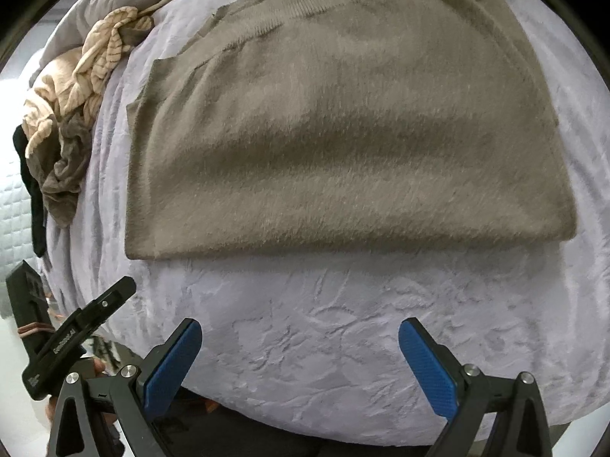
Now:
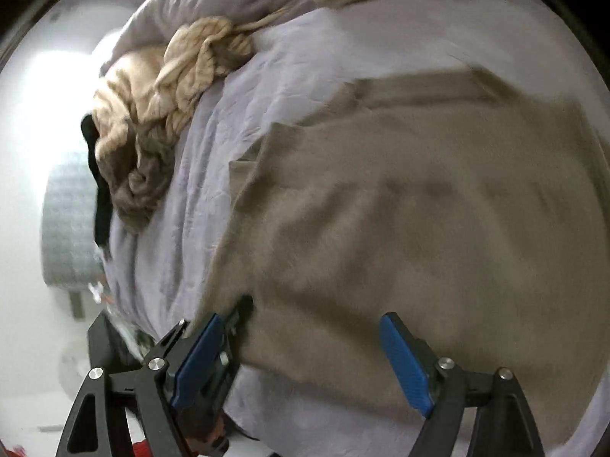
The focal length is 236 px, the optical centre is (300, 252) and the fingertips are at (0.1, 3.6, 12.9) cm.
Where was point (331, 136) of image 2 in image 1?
[196, 48]
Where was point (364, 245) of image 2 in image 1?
[211, 89]
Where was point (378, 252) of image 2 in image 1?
[224, 89]
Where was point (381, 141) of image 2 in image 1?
[228, 32]
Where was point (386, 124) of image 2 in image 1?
[232, 21]
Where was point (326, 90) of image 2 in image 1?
[199, 26]
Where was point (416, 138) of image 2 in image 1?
[253, 18]
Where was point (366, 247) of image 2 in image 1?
[214, 89]
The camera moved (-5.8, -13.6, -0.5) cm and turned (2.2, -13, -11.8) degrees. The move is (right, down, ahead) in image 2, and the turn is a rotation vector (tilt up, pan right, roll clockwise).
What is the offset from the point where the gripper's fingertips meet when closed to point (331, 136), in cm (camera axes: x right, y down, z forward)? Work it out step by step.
Same point in image 1: (196, 48)
Lens distortion: too large to triangulate
Estimated depth ≈ 21.0 cm
Right of the camera ≈ 3.0 cm
Down from the camera ≈ -11.4 cm
From the fingertips = (right, down, depth) − fingertips = (3.0, -11.4, 21.0) − (0.1, 3.6, 12.9) = (2.9, -15.0, 8.1) cm
Between the fingers? no
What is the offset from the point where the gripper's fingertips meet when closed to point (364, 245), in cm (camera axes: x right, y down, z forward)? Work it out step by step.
Same point in image 1: (211, 89)
Lens distortion: too large to triangulate
Estimated depth ≈ 17.8 cm
Right of the camera = (x − centre x) × depth / focal length = (364 − 300) × 17.8 / 236 = 4.8 cm
Down from the camera = (y − centre y) × depth / focal length = (245 − 252) × 17.8 / 236 = -0.5 cm
From the fingertips = (right, down, depth) − fingertips = (4.8, -0.5, 17.8) − (0.1, 3.6, 12.9) = (4.7, -4.1, 4.9) cm
Between the fingers? no
